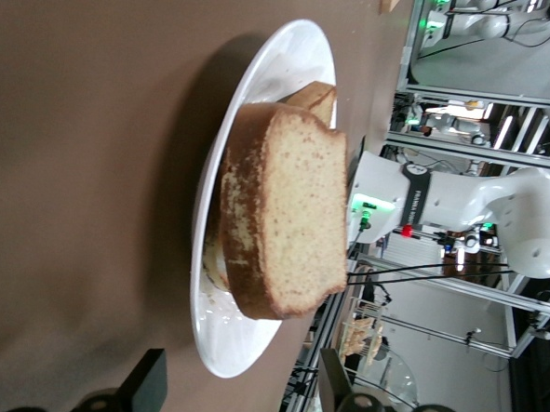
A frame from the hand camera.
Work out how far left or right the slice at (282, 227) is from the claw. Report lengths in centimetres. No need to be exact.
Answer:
2 right
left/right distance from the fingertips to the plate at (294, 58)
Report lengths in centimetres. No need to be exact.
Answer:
3 right
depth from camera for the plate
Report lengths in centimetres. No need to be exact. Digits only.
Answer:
21
